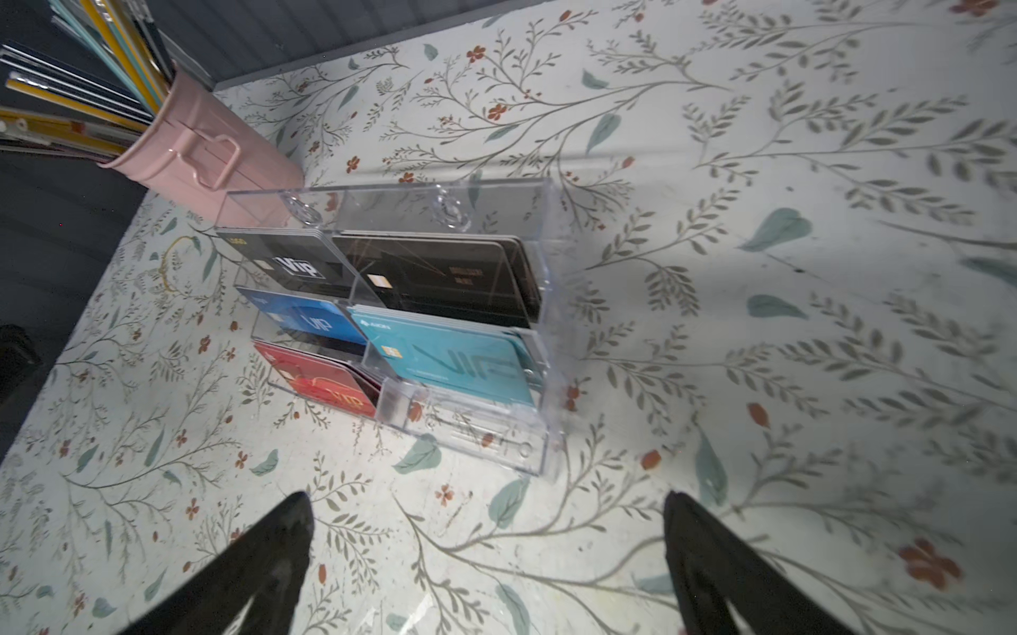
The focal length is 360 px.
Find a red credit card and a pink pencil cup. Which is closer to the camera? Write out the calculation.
Red credit card: pixel (323, 380), depth ≈ 21.9 cm
Pink pencil cup: pixel (199, 155), depth ≈ 27.7 cm
Depths: 21.9 < 27.7
Closer to the camera: red credit card
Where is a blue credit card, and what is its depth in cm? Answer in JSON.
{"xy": [453, 358], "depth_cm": 16.5}
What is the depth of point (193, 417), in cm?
31.1
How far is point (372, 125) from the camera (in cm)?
34.6
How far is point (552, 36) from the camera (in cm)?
28.8
